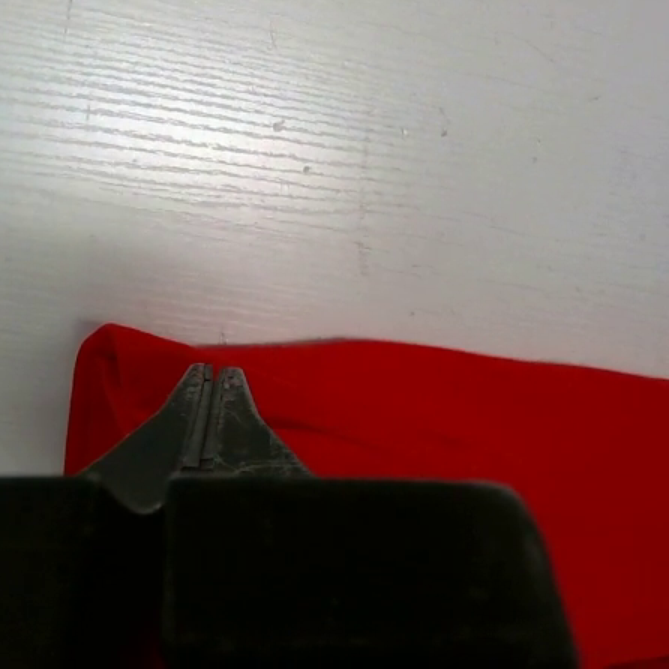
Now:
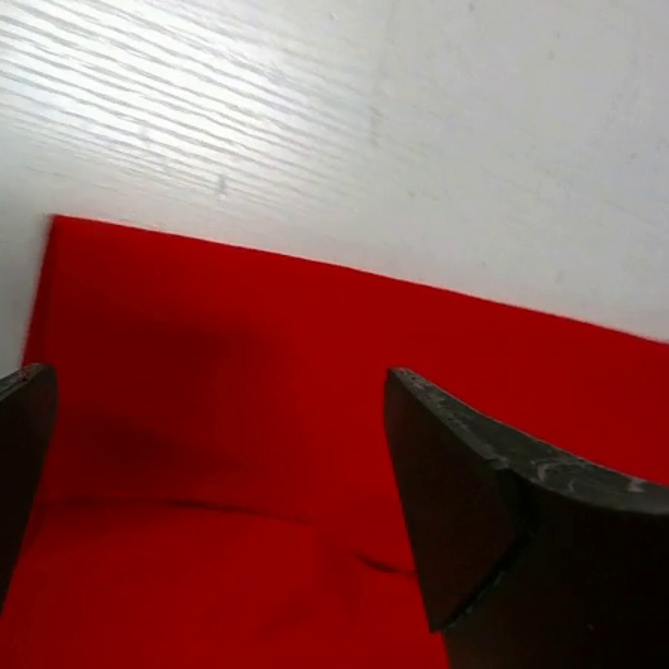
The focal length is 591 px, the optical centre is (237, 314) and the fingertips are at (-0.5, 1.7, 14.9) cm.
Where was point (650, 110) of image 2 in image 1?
[653, 188]
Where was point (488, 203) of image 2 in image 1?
[491, 307]
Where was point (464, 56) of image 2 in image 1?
[444, 177]
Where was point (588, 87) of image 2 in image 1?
[581, 180]
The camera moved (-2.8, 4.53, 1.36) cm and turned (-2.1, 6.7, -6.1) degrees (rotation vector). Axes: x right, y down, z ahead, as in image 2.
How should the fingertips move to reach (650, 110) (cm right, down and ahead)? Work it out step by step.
Same point in image 1: (653, 188)
Lens distortion: small
Without the rotation = (653, 188) rotated by (2.1, -6.7, 6.1) degrees = (571, 214)
Disparity in y = 214 - 110 = 104 px
Pixels from centre = 214 - 314 = -100 px
Depth = (focal length * move down - pixels from centre * move ahead) / disparity = (591 * 4.53 - (-100) * 1.36) / 104 = (2677.23 - (-136)) / 104 = 2813.23 / 104 = 27.1 cm
Right of the camera: about 19.2 cm
Down from the camera: about -9.5 cm
Offset = (right, down, depth) - fingertips = (19.2, -9.5, 27.1) - (-0.5, 1.7, 14.9) = (19.7, -11.2, 12.2) cm
Would the fingertips close on that exact spot? no
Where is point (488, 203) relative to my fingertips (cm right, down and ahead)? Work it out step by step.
Same point in image 1: (491, 307)
Lens distortion: small
Without the rotation = (491, 307) rotated by (2.1, -6.7, 6.1) degrees = (413, 308)
Disparity in y = 308 - 203 = 105 px
Pixels from centre = 308 - 314 = -6 px
Depth = (focal length * move down - pixels from centre * move ahead) / disparity = (591 * 4.53 - (-6) * 1.36) / 105 = (2677.23 - (-8.16)) / 105 = 2685.39 / 105 = 25.6 cm
Right of the camera = (x - centre x) * depth / focal length = (488 - 237) * 25.6 / 591 = 10.9 cm
Down from the camera = (y - centre y) * depth / focal length = (203 - 314) * 25.6 / 591 = -4.8 cm
Offset = (right, down, depth) - fingertips = (10.9, -4.8, 25.6) - (-0.5, 1.7, 14.9) = (11.4, -6.5, 10.7) cm
Would the fingertips close on that exact spot? no
